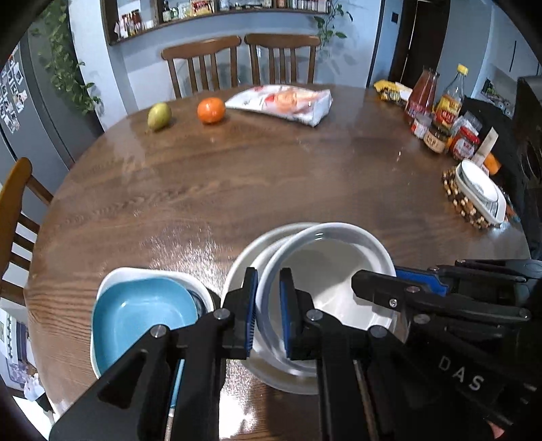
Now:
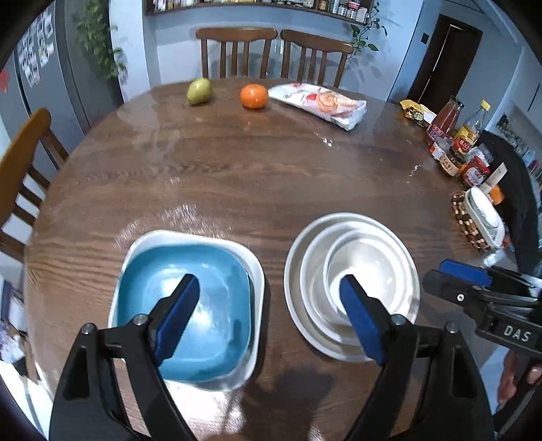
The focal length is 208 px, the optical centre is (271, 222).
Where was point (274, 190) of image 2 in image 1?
[230, 207]
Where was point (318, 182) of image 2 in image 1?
[279, 190]
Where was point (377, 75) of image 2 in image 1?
[351, 63]
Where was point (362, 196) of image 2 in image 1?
[332, 196]
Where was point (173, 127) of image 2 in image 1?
[137, 157]
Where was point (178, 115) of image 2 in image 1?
[141, 144]
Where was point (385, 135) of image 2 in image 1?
[358, 122]
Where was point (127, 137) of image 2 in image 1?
[98, 174]
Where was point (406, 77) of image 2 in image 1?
[383, 60]
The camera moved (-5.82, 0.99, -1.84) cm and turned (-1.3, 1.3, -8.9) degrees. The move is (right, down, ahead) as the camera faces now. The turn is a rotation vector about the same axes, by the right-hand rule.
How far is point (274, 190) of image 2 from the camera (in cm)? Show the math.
In image 1: (230, 207)
Lens distortion: small
With the camera's turn undone = (230, 207) rotated by (1.3, -1.3, 8.9) degrees = (228, 196)
Disparity in x = 228 - 274 = -46 px
Pixels from centre = 228 - 271 = -43 px
Depth = (focal length * move right - pixels from centre * move ahead) / disparity = (208 * (-5.82) - (-43) * (-1.84)) / (-46) = (-1210.56 - 79.12) / (-46) = -1289.68 / (-46) = 28.0 cm
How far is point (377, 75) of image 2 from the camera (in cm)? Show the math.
In image 1: (351, 63)
Lens distortion: too large to triangulate
Estimated depth ≈ 111.1 cm
